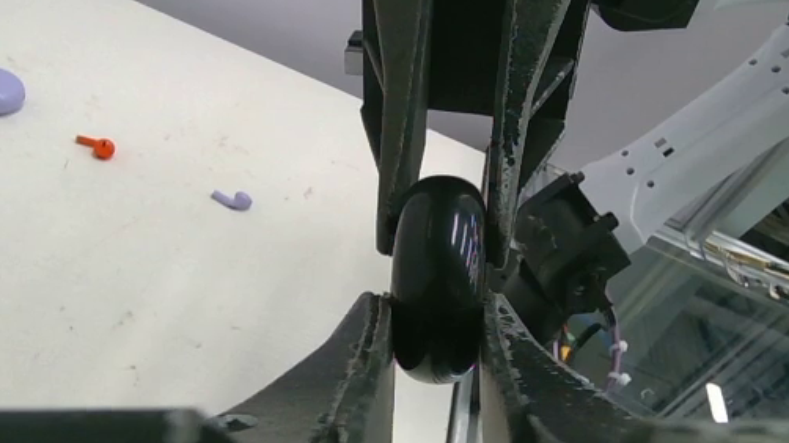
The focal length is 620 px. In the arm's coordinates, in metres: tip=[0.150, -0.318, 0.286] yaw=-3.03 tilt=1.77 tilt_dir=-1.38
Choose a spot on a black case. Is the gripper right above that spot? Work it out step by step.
Black case: pixel (439, 274)
Where the gripper would land: (439, 306)
Offset right in the picture ≈ -0.009 m
Offset up in the picture ≈ -0.013 m (as if seen from straight overhead; perspective puts the point's pixel above the landing spot)
Picture right, in the arm's axes = (cos(yaw), sin(yaw)) = (cos(-3.03), sin(-3.03)) = (-0.994, -0.111)
Picture up, in the arm's axes = (-sin(yaw), cos(yaw)) = (0.111, -0.994)
Move = offset right × picture right + offset up × picture up = -0.009 × (-0.994, -0.111) + (-0.013) × (0.111, -0.994) = (0.008, 0.014) m
Goal = tip + move = (0.150, -0.318) + (0.008, 0.014) = (0.158, -0.304) m
Distance to move = √(0.008² + 0.014²) = 0.016 m
Lined up (within 0.02 m)? 0.016 < 0.02, so yes
